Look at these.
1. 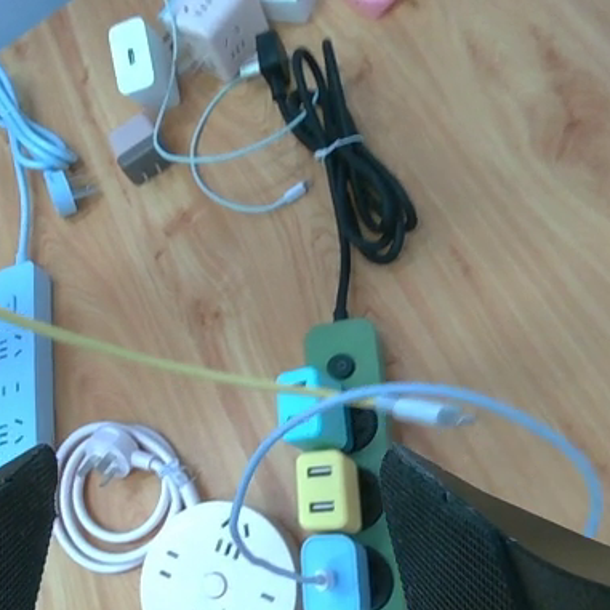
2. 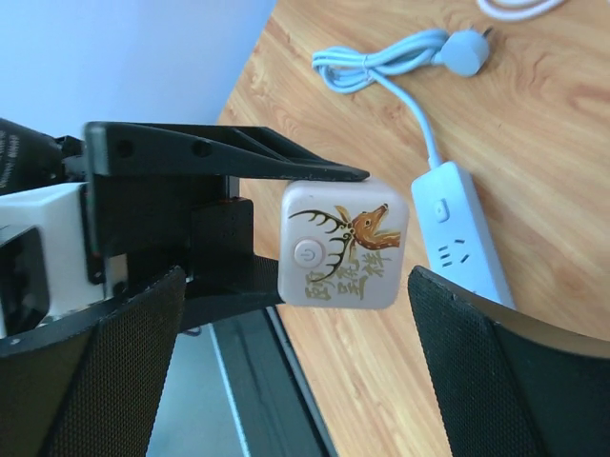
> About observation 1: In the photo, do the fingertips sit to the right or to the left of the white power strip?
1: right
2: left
1
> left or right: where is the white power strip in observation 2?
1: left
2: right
2
